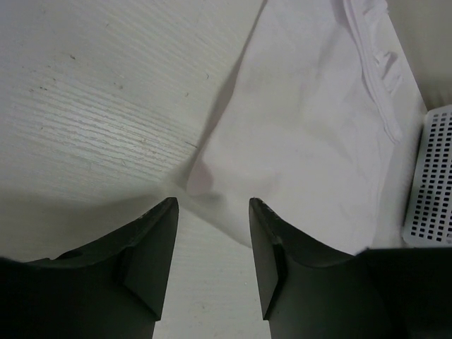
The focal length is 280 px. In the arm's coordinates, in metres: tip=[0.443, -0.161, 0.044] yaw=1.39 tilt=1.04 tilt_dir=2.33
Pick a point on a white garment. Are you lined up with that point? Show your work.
White garment: pixel (303, 141)
Where the gripper would land if lowered straight down: (182, 197)
Gap right in the picture ~ 0.135 m
Gap up in the picture ~ 0.034 m
Picture right, in the arm's axes = (cos(yaw), sin(yaw)) = (cos(1.39), sin(1.39)) = (0.180, 0.984)
Picture up, in the arm's axes = (-sin(yaw), cos(yaw)) = (-0.984, 0.180)
Move = gap right * picture right + gap up * picture up = 0.135 * (0.180, 0.984) + 0.034 * (-0.984, 0.180) = (-0.009, 0.139) m
New position = tip + move = (0.443, -0.161) + (-0.009, 0.139) = (0.434, -0.022) m
Distance to move = sqrt((-0.009)**2 + 0.139**2) = 0.139 m
Lined up (within 0.02 m)? 0.139 >= 0.02, so no
